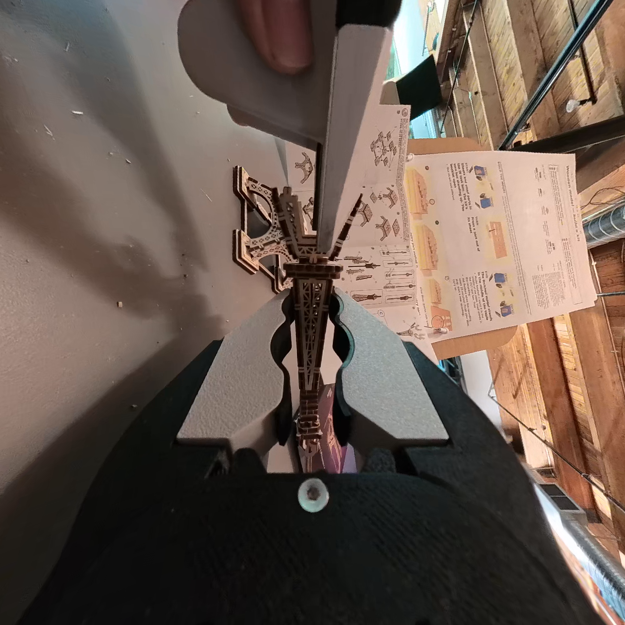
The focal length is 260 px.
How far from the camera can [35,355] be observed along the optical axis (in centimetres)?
7.2

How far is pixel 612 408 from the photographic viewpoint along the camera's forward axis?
11.127 ft

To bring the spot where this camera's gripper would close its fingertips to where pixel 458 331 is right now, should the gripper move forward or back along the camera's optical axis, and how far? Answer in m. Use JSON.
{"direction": "forward", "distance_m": 0.247}

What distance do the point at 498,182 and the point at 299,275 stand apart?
0.48 meters

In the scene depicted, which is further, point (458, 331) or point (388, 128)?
point (458, 331)

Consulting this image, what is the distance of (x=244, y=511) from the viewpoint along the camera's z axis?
47mm

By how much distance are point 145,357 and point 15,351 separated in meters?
0.04

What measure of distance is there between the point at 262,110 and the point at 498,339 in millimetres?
467

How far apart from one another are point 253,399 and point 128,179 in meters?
0.11

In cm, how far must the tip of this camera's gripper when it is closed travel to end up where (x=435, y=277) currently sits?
31.1

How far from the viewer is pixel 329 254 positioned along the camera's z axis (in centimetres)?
11.8

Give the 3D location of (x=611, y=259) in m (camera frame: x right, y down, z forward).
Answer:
(3.616, -0.635, 3.168)

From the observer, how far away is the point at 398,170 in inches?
14.21

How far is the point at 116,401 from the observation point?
90 mm

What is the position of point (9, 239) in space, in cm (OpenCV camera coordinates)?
(-8.2, -2.0, 7.1)

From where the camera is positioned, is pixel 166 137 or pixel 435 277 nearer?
pixel 166 137

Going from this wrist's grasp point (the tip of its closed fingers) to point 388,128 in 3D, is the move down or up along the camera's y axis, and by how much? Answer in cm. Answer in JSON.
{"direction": "up", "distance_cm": 22.3}

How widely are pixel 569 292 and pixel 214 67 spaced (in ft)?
2.06

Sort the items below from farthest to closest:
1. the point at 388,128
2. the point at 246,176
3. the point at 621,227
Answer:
the point at 621,227 → the point at 388,128 → the point at 246,176

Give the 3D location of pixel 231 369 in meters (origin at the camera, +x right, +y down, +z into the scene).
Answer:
(-0.025, 0.018, 0.082)

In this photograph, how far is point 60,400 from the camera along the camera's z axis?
0.07m

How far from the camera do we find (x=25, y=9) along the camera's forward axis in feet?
0.28

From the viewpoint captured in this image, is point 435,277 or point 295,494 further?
point 435,277

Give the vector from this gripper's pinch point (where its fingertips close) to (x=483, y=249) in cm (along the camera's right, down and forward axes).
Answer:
(27.1, -8.6, 26.4)

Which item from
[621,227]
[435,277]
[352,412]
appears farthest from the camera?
[621,227]

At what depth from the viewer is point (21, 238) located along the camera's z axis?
0.07 meters
